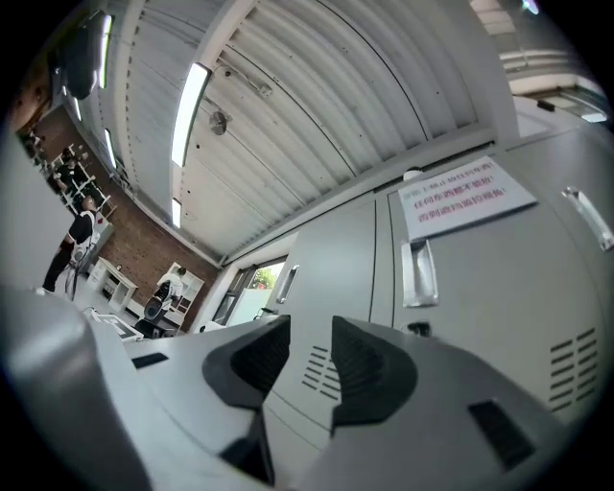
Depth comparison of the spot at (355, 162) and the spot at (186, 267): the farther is the spot at (186, 267).
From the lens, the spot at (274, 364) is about 0.08 m away.
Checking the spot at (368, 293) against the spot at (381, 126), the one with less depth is the spot at (368, 293).
